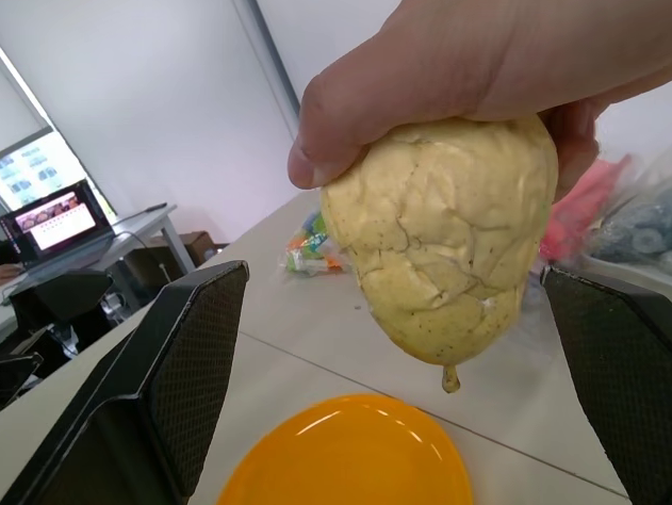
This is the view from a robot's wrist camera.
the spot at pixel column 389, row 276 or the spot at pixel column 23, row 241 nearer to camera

The spot at pixel column 389, row 276 is the nearer one.

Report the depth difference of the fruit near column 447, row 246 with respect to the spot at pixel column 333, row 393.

My estimate is -0.319 metres.

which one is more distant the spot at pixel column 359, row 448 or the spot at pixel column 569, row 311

I'd go with the spot at pixel column 359, row 448.

